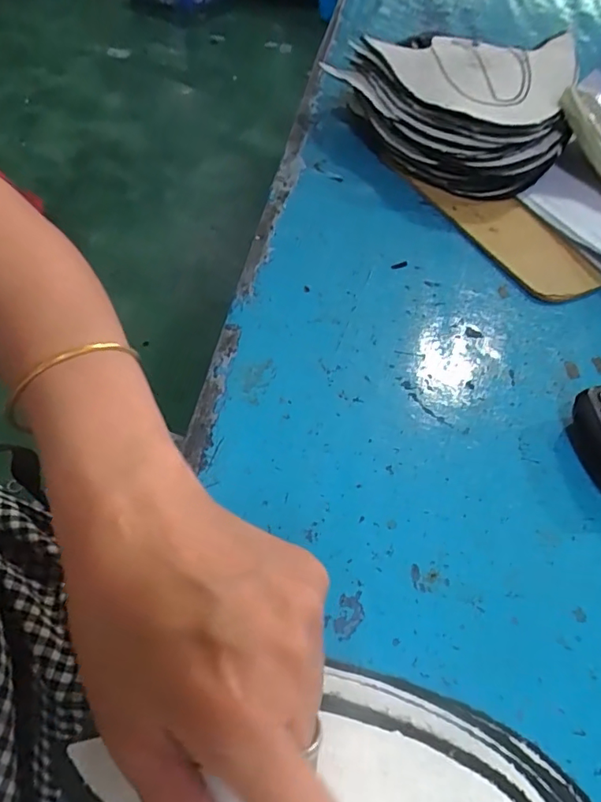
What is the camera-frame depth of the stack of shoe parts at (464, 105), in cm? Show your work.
Opposite edges: (320, 67), (576, 63)
Physical size parallel to the image plane: about 23.8 cm
Size in pixels = sqrt((576 - 320)^2 + (67 - 63)^2) = 256 px
Focal length: about 520 px
Depth = focal length * physical size / size in pixels = 520 * 23.8 / 256 = 48.3 cm
